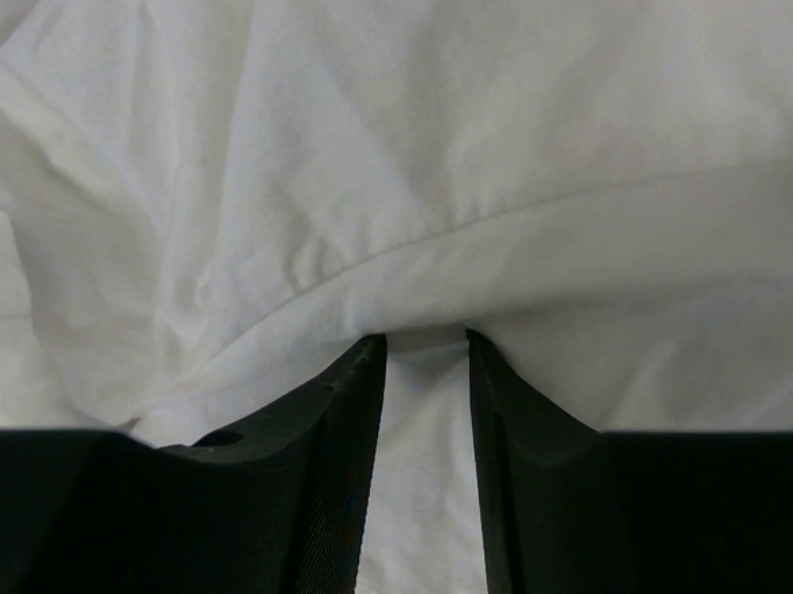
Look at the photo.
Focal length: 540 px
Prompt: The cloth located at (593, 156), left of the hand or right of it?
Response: right

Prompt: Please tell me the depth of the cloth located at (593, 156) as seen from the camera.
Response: approx. 12 centimetres

